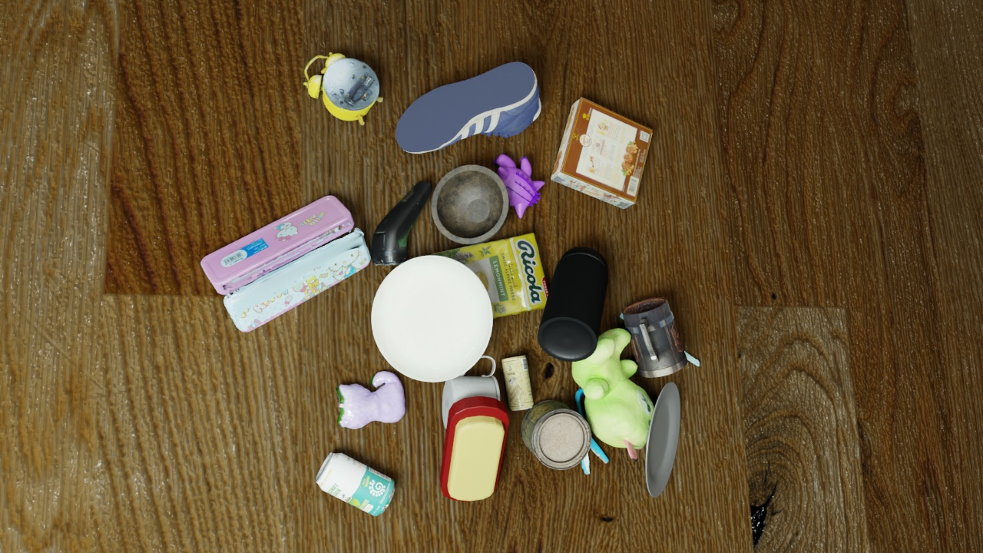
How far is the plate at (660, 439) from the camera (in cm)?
109.9
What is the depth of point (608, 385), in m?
1.038
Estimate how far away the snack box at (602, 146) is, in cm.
119.0
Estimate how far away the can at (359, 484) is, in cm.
97.5
